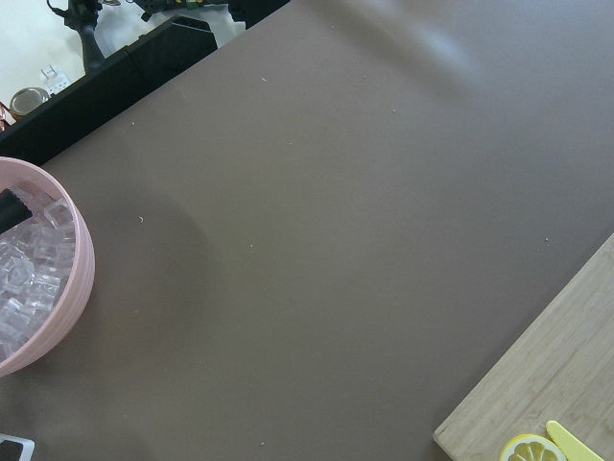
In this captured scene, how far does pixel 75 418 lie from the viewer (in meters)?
0.405

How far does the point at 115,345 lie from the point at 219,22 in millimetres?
490

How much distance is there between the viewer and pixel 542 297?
0.428 metres

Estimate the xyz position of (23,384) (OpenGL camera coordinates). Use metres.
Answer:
(-0.267, -0.142, -0.417)

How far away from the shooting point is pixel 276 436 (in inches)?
15.45

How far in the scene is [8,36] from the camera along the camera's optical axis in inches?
26.37

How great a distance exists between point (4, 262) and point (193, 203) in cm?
17.9

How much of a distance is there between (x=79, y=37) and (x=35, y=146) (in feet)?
0.882

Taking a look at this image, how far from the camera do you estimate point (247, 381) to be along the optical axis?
410mm

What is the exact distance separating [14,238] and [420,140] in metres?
0.415

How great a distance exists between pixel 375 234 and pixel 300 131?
0.149 metres

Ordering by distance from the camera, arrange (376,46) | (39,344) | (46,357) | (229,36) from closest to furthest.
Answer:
(39,344) < (46,357) < (376,46) < (229,36)

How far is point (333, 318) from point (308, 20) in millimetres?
379

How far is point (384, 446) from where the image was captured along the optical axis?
0.386 meters

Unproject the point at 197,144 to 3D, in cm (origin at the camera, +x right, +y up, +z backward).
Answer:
(-12.5, 10.1, -50.7)

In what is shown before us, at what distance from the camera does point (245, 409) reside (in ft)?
1.317

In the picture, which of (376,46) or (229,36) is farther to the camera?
(229,36)

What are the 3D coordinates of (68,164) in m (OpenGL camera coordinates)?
(-0.270, 0.077, -0.505)

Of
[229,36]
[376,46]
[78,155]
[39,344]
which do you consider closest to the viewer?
[39,344]

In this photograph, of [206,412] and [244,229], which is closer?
[206,412]

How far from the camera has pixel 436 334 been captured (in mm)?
419

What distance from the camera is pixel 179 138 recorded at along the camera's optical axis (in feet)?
1.674
